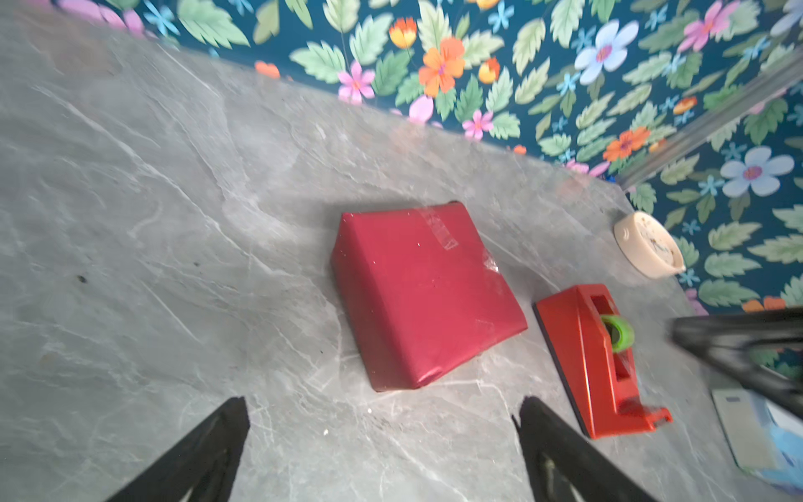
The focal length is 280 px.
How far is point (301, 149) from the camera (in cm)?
35.1
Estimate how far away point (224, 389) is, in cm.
21.3
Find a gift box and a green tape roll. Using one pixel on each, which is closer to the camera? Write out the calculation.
Gift box: pixel (430, 304), depth: about 22.2 cm
Green tape roll: pixel (623, 335), depth: about 30.8 cm
Depths: 22.2 < 30.8
Closer: gift box
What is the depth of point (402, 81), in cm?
45.8
